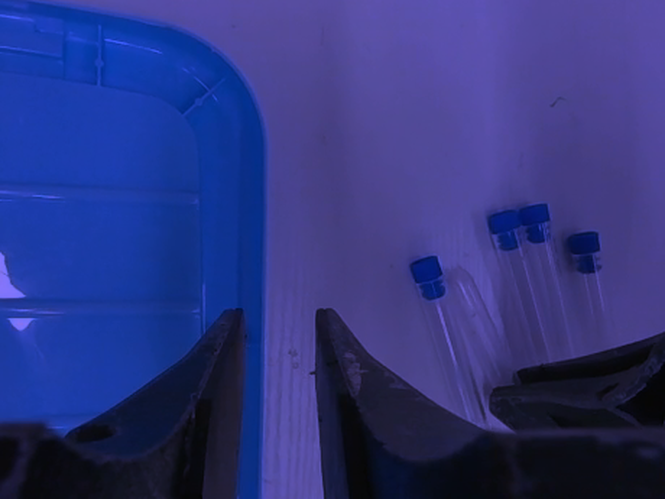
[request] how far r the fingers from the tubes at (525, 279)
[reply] That's about 163 mm.
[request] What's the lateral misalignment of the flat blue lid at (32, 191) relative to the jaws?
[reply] Looks like 88 mm left.
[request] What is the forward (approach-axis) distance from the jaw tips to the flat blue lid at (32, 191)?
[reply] 64 mm ahead.
